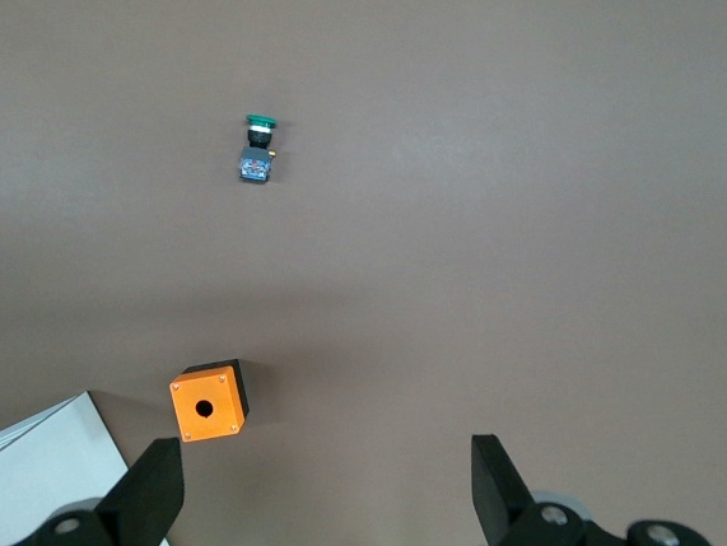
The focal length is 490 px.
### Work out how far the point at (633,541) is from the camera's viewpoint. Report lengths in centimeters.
approx. 9.7 centimeters

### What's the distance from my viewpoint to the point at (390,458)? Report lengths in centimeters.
approx. 68.9 centimeters

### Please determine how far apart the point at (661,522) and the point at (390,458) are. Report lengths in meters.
approx. 0.625 meters

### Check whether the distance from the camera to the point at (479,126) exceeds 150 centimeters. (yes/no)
no

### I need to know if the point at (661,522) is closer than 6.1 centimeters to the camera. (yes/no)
no

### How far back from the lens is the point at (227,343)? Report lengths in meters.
approx. 0.664 meters

